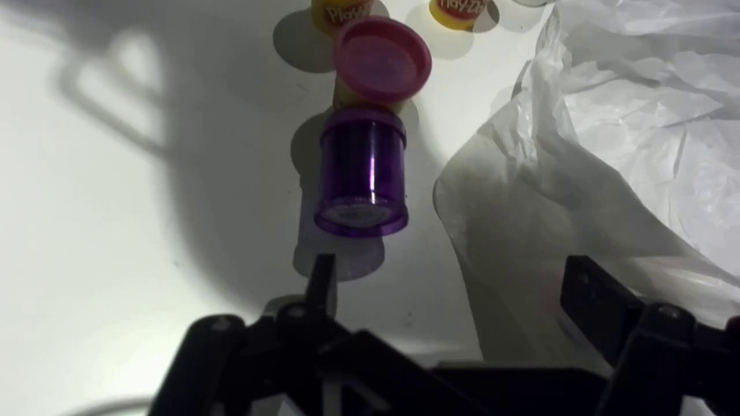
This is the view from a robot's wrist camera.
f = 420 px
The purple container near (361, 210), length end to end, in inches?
I'd put the purple container near (361, 210) at 2.5 in.
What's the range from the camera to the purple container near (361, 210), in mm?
It's roughly 194 mm from the lens.
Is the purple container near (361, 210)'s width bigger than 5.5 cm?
no
